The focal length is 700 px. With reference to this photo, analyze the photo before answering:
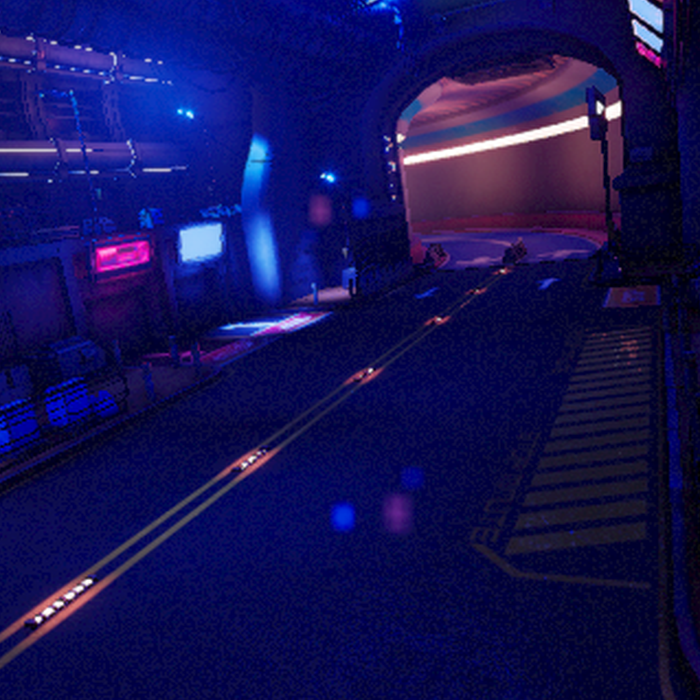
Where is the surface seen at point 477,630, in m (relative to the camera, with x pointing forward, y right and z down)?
(7.98, 1.45, 3.18)

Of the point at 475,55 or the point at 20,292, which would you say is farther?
the point at 475,55

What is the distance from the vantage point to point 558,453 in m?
12.6

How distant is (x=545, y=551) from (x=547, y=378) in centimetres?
833

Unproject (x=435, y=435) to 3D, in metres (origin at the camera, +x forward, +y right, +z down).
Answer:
(14.37, 1.76, 1.75)

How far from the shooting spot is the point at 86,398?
18.2 meters

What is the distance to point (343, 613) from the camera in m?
8.69

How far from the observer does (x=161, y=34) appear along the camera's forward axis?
2269cm

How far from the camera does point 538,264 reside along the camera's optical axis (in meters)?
38.4

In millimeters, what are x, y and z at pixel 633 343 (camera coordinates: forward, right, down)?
(19318, 7816, -185)

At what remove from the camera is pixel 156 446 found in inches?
638

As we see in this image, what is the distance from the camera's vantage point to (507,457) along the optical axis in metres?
12.7

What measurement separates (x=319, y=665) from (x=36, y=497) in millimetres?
8684

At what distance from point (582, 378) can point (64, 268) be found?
1766 centimetres

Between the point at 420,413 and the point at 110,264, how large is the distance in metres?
15.6

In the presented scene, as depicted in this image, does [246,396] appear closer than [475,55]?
Yes

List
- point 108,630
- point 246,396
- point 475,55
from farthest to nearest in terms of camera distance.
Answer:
point 475,55
point 246,396
point 108,630

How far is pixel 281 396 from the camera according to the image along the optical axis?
19.0m

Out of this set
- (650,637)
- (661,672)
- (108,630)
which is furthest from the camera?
(108,630)

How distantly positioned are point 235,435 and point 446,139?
61885 mm

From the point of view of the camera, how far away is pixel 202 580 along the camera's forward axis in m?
9.95

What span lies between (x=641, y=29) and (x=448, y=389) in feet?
52.9

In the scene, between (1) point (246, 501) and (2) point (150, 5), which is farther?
(2) point (150, 5)
